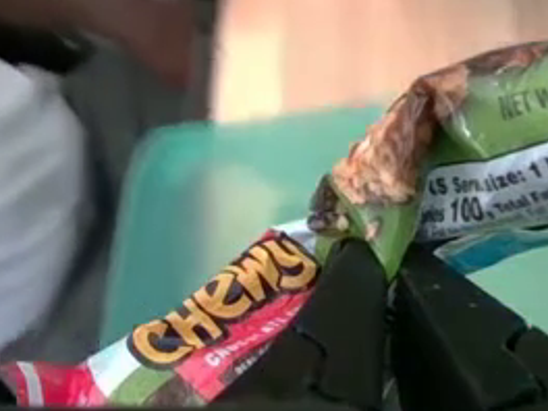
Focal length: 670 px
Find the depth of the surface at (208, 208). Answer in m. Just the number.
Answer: 0.336
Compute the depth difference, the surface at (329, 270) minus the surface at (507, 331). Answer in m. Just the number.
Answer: 0.021
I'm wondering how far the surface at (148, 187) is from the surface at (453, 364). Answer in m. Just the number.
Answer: 0.316
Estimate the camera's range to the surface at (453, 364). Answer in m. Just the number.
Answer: 0.070
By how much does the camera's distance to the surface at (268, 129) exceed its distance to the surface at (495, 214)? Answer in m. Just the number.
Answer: 0.220
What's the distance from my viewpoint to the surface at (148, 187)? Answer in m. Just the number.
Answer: 0.373
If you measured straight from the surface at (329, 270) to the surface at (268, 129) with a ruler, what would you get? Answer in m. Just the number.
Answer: 0.232
